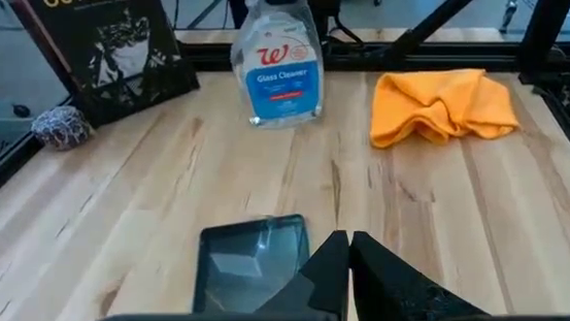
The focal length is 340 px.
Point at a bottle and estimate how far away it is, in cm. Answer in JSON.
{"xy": [275, 47], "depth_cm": 38.4}
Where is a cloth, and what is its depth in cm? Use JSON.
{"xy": [449, 103], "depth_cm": 43.8}
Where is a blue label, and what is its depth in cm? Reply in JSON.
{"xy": [282, 86], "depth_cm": 41.7}
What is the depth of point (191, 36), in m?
0.691
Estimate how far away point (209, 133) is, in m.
0.474
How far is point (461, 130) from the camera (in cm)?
43.9
